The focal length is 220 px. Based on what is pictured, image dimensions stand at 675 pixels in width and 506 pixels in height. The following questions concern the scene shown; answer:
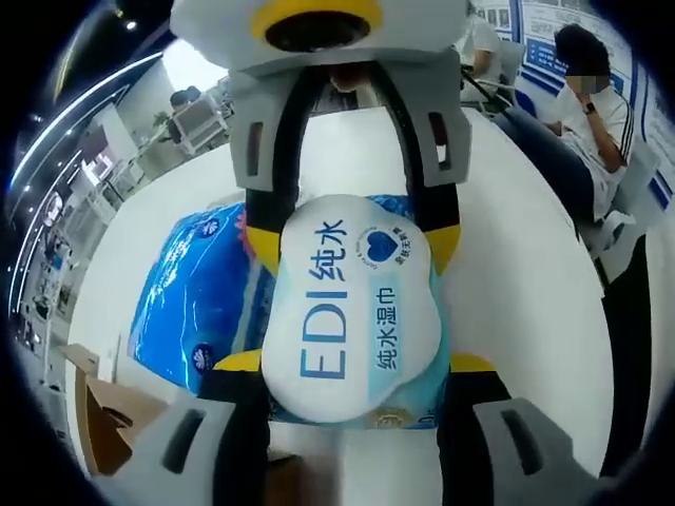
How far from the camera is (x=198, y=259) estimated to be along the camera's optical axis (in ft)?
0.387

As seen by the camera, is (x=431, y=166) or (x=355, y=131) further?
(x=355, y=131)

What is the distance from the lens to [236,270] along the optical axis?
131 mm

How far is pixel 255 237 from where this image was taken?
4.51 inches

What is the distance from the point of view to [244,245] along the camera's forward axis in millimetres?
140

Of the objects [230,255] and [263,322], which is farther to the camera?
[263,322]

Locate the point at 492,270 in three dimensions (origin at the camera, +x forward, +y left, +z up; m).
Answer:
(0.148, -0.110, -0.010)

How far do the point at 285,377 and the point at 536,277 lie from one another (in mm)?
189

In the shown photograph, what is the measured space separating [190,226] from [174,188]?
0.368 meters

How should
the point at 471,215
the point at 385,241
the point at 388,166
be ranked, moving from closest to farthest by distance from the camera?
1. the point at 385,241
2. the point at 471,215
3. the point at 388,166

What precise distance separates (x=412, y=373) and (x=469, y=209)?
16.7 centimetres

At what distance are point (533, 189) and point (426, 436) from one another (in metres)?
0.266

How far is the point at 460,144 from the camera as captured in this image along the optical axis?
0.260 ft

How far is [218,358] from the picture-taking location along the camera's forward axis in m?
0.099

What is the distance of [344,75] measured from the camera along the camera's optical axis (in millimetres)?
78

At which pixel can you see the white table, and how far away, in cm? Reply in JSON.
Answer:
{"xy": [516, 273], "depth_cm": 14.1}

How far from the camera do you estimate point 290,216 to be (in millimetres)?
112

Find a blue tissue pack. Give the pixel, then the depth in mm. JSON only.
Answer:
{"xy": [195, 302], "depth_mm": 104}

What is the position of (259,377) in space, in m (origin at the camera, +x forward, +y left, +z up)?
(0.075, 0.037, -0.049)
